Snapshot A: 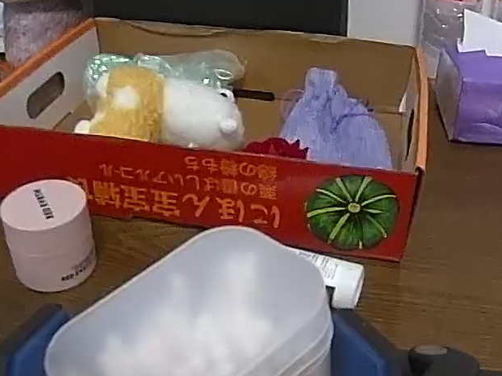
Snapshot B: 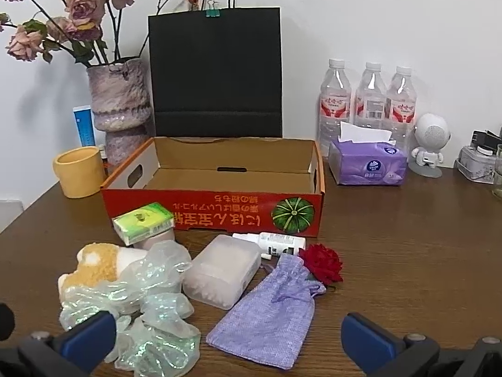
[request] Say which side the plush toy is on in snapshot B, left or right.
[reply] left
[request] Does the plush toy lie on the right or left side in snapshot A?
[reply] left
